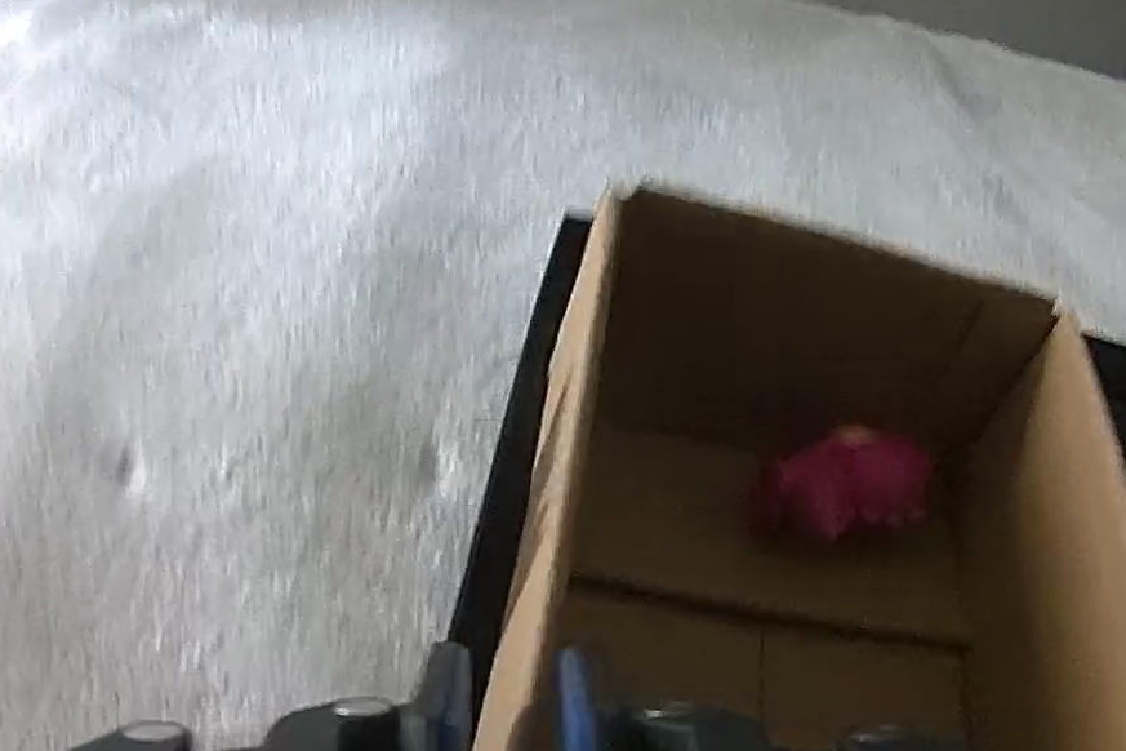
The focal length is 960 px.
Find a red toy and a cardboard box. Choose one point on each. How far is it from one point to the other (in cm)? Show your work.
Red toy: at (863, 476), depth ≈ 29.9 cm
Cardboard box: at (720, 337), depth ≈ 30.8 cm
Difference across the image ≈ 6.5 cm
Depth difference = 30.8 - 29.9 = 0.9 cm
Distance = √(difference across the image² + depth difference²) = √(6.5² + 0.9²) = 6.6 cm
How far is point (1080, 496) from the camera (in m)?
0.241
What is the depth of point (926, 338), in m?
0.292
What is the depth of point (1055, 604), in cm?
24.2
